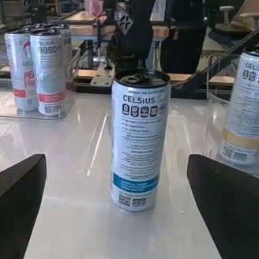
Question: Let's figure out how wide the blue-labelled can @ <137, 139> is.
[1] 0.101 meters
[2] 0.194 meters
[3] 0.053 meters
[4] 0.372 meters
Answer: 3

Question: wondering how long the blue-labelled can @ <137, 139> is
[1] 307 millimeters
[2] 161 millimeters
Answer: 2

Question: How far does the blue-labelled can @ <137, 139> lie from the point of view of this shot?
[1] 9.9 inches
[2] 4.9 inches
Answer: 1

